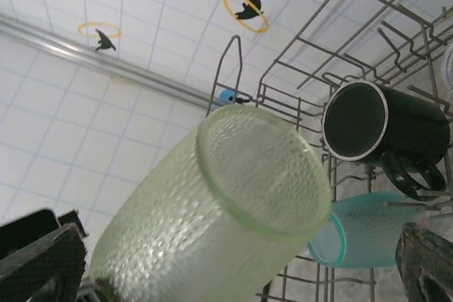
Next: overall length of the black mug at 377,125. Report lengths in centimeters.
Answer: ~12.0 centimeters
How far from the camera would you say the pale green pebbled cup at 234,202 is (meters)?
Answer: ~0.104 meters
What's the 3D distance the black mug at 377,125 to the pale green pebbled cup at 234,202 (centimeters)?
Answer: ~22.4 centimeters
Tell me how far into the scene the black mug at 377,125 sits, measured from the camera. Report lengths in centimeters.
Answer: ~28.7 centimeters
